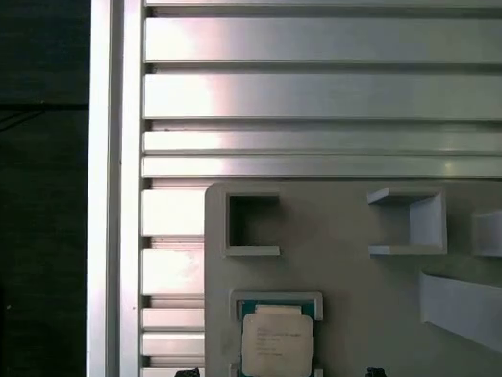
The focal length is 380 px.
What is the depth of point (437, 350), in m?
0.249
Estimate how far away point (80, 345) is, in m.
1.096
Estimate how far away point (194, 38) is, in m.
0.262
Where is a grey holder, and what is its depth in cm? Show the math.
Pixel: (419, 235)
Edge pixels: (407, 188), (407, 254)
Size in the image = 254 − 188 = 66 px
Real size ≈ 3.7 cm
Depth = focal length × real size ÷ size in the image = 380 × 3.7 ÷ 66 = 21.3 cm
